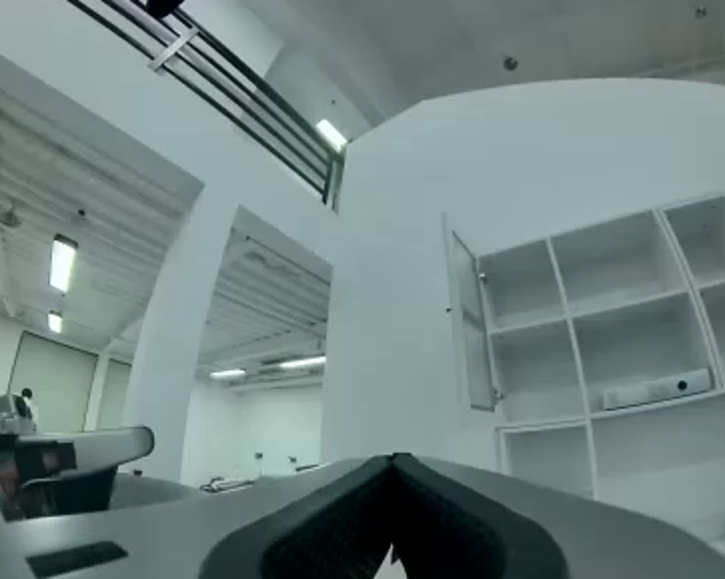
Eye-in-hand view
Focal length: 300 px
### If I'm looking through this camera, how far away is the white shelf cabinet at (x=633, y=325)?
Roughly 85.2 centimetres from the viewpoint.

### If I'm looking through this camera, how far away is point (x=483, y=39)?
Roughly 340.3 centimetres from the viewpoint.

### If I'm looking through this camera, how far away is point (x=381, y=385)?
Roughly 146.7 centimetres from the viewpoint.

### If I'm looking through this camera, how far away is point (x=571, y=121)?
Roughly 135.5 centimetres from the viewpoint.

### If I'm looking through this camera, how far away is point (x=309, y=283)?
Roughly 274.3 centimetres from the viewpoint.

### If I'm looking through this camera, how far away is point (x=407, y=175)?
Roughly 198.7 centimetres from the viewpoint.

